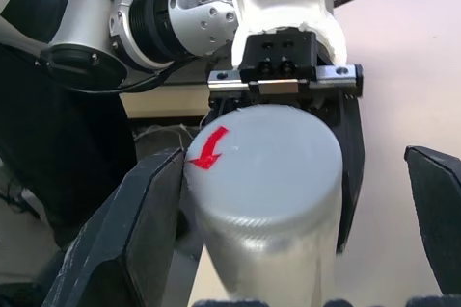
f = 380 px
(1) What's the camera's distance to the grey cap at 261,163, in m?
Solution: 0.119 metres, roughly.
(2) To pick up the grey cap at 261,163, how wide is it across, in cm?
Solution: That'd be about 4.9 centimetres.
